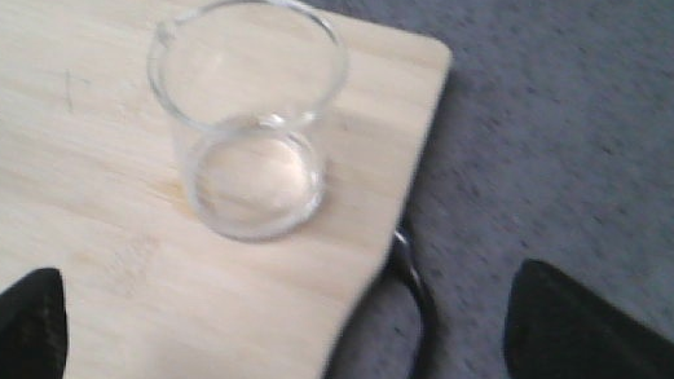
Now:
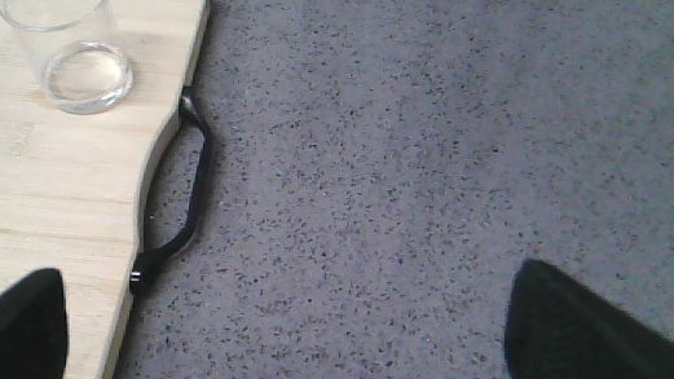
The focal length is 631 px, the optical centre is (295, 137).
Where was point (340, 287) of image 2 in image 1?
out of view
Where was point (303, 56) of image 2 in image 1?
[586, 189]
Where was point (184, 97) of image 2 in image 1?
[400, 242]
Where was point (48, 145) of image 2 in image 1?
[175, 288]
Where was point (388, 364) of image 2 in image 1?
out of view
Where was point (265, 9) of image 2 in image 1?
[527, 96]
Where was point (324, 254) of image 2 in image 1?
out of view
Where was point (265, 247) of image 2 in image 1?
out of view
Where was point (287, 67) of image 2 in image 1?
[563, 209]
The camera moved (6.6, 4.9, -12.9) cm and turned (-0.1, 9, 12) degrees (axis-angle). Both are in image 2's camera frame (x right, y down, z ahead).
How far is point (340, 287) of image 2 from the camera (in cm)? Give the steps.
Same point in image 1: out of view, so can't triangulate
Depth: about 28.1 cm
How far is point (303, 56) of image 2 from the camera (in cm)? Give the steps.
Same point in image 1: (586, 189)
Lens distortion: small
With the camera's turn undone = (586, 189) rotated by (0.1, -9, -12) degrees = (478, 137)
Parallax in x = 478 - 303 = 175 px
Pixels from centre = 478 - 295 = 183 px
Depth = (focal length * move right - pixels from centre * move ahead) / parallax = (631 * 6.6 - 183 * (-12.9)) / 175 = (4164.6 - (-2360.7)) / 175 = 6525.3 / 175 = 37.3 cm
